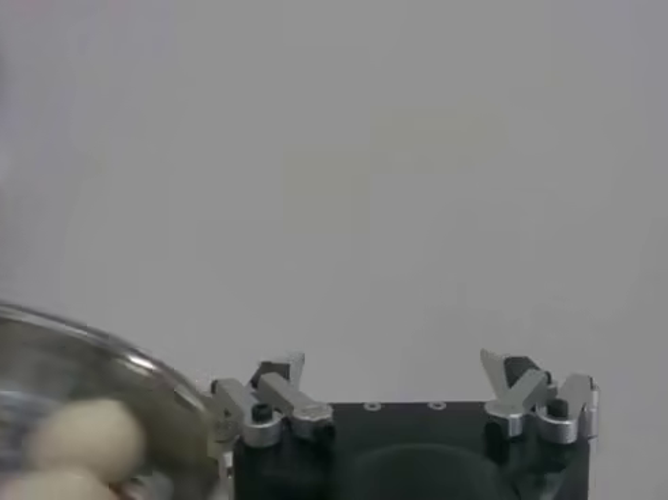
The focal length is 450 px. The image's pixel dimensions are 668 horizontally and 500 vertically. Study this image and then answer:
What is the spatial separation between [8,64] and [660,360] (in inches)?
50.85

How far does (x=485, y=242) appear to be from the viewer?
0.530 m

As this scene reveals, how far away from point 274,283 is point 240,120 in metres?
0.266

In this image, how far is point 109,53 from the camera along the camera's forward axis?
34.89 inches

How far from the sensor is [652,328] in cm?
45.0

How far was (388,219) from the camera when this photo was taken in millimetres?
581

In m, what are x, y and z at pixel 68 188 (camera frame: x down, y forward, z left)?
(-0.112, 0.859, 0.477)

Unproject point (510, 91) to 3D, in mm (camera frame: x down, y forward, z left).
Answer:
(-201, 554, -224)

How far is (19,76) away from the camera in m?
1.000

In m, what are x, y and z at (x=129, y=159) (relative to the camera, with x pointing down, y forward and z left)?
(-0.154, 0.802, 0.345)

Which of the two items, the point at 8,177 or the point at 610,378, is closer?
the point at 610,378

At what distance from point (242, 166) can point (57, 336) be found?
1.186 ft

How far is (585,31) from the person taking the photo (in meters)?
0.534

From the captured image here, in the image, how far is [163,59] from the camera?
0.816 meters

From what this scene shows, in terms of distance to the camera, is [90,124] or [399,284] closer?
[399,284]

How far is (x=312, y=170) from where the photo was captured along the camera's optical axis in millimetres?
639

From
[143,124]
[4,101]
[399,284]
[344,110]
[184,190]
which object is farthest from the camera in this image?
[4,101]

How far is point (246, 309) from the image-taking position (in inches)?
25.18

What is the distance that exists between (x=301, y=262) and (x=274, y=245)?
51mm

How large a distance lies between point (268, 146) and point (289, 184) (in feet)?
0.241

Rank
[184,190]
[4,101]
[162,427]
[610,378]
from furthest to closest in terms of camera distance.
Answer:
[4,101] > [184,190] > [610,378] > [162,427]

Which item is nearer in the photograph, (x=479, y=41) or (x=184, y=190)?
(x=479, y=41)

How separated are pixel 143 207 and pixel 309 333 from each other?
1.217 ft
